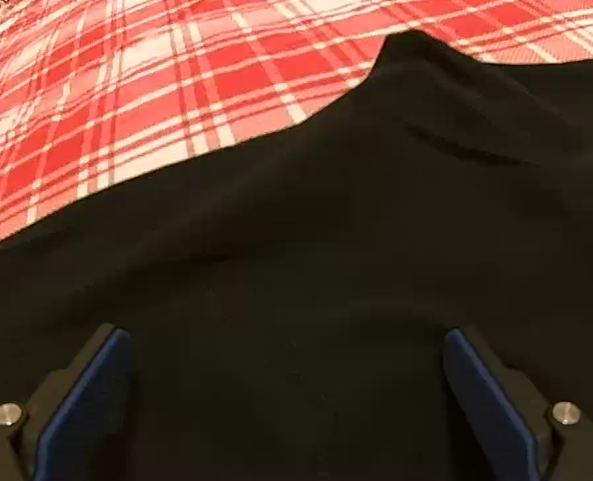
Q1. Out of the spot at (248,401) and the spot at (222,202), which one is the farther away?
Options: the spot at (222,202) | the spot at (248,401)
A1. the spot at (222,202)

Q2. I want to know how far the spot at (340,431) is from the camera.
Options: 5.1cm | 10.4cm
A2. 10.4cm

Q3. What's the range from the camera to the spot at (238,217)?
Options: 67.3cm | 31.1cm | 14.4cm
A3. 14.4cm

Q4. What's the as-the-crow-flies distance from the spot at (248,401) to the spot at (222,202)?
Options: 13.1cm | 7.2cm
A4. 7.2cm

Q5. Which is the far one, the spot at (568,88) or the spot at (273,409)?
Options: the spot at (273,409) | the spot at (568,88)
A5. the spot at (568,88)

